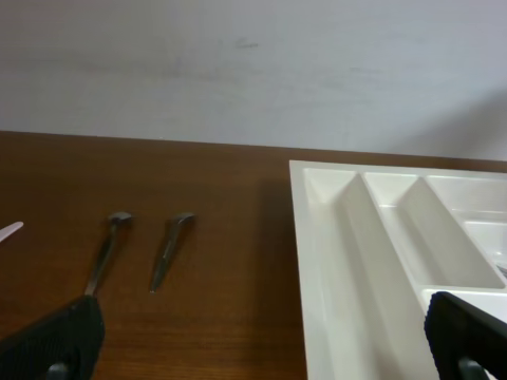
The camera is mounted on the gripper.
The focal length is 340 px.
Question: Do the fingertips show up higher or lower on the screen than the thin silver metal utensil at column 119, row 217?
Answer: lower

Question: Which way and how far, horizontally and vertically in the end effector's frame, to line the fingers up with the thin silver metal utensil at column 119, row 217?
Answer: left: 6.9 inches / down: 5.3 inches

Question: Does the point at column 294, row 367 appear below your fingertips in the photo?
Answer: yes

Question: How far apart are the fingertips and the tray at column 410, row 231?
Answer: 14.9 inches

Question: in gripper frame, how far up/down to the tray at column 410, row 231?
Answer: down: 6.4 inches

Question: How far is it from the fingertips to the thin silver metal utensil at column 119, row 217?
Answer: 14.1 inches

